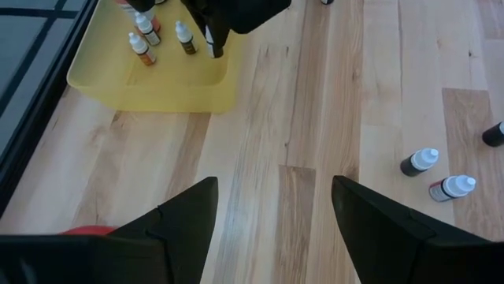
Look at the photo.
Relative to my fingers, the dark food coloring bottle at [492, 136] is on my right.
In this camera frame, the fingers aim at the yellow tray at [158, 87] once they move up.
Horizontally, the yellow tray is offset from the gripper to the left.
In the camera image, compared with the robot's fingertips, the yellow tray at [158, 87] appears higher.
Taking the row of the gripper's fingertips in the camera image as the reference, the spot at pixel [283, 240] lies below it.
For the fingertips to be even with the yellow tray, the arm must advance 17 cm.
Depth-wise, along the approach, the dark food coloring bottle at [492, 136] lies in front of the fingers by 14 cm.
